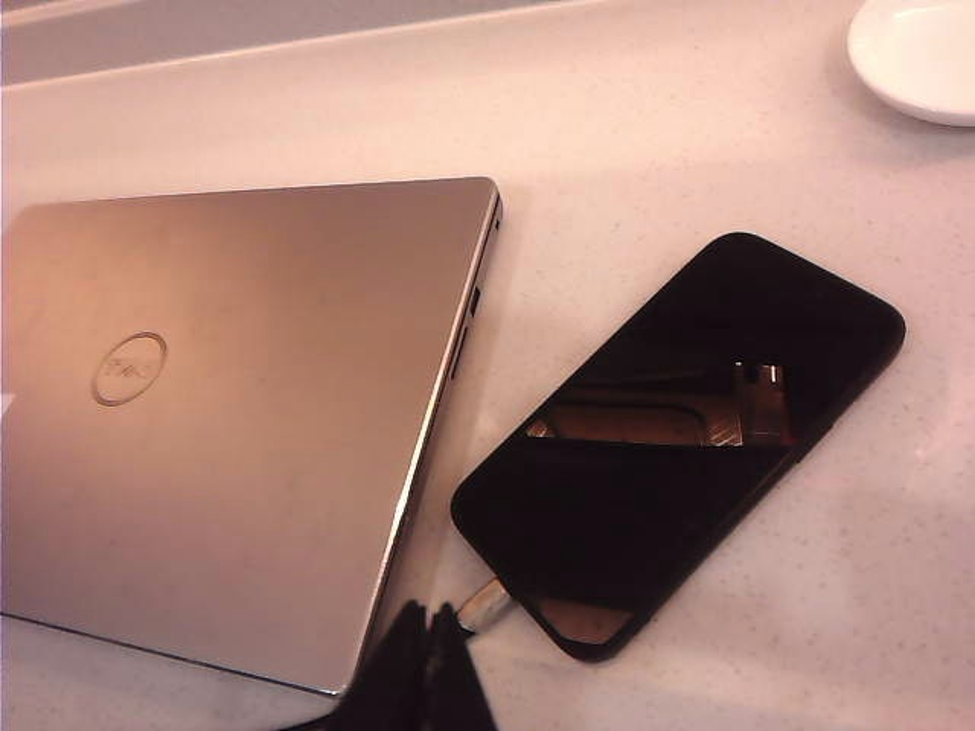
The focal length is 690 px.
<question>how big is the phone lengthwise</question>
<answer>164mm</answer>
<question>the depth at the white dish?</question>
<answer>307mm</answer>
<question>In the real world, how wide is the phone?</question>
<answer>81mm</answer>
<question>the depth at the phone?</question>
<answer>243mm</answer>
